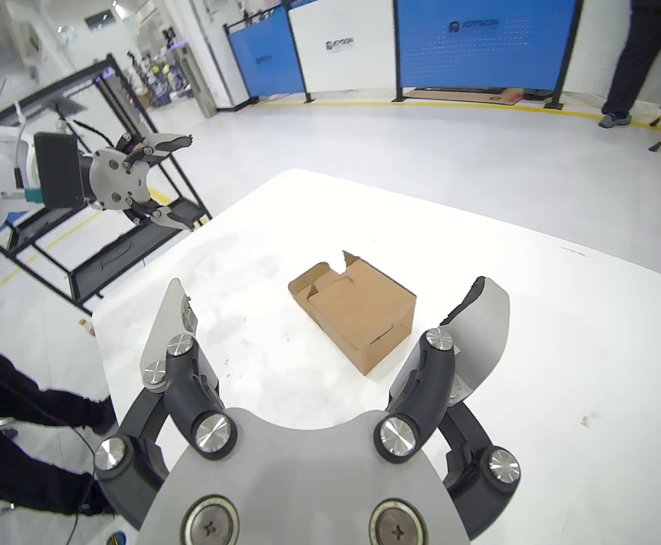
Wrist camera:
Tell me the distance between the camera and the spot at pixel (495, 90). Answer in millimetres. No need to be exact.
2066 mm.
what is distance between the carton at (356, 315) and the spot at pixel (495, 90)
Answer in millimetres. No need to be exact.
2996 mm.
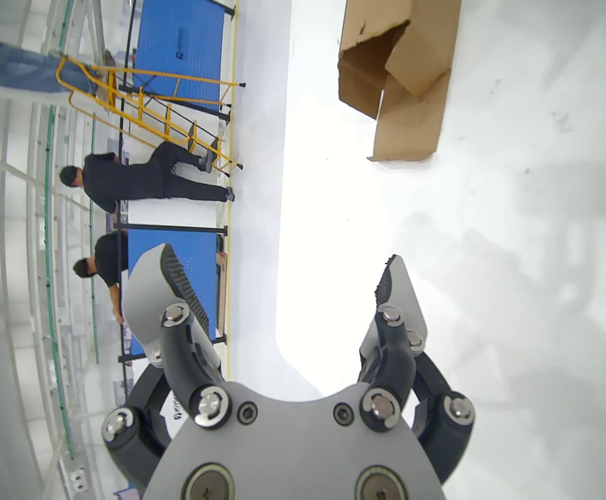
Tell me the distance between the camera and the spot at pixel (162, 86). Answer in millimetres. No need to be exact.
2318 mm.
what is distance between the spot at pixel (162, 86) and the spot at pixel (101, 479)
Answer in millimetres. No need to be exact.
6509 mm.
